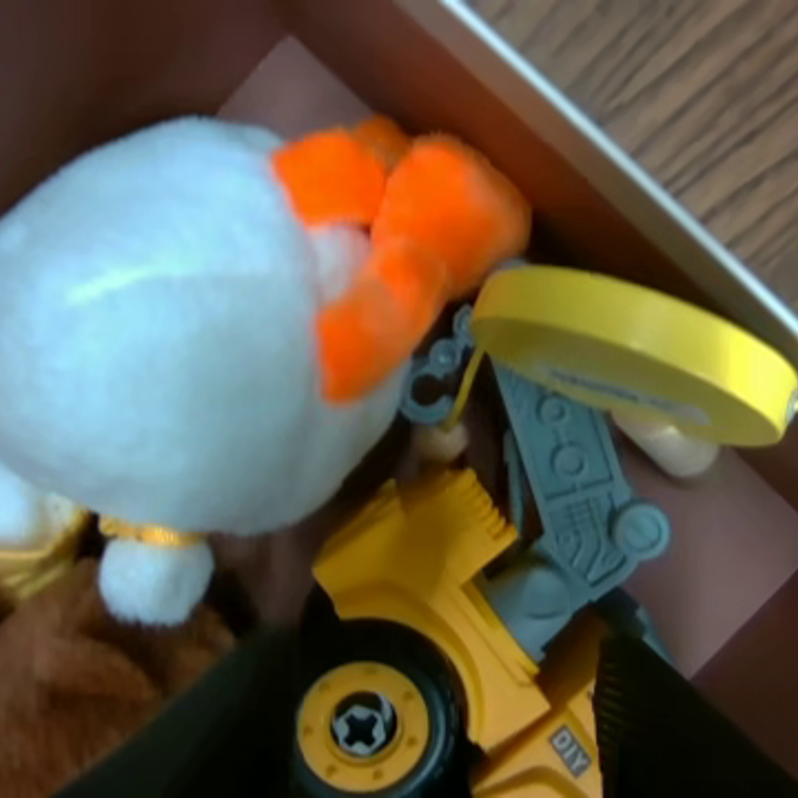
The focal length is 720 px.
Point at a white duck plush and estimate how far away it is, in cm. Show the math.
Pixel: (191, 307)
Opposite edges: (14, 206), (344, 475)
Span in the image = √((344 − 14)² + (475 − 206)²) = 426 px
Physical span ≈ 7.2 cm
Distance from the camera = focal length × physical span / span in the image = 720 × 7.2 / 426 = 12.2 cm
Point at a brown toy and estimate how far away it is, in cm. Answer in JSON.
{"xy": [78, 674], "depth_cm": 12.7}
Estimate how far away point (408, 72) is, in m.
0.12
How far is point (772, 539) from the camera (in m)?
0.18
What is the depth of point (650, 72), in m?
0.18
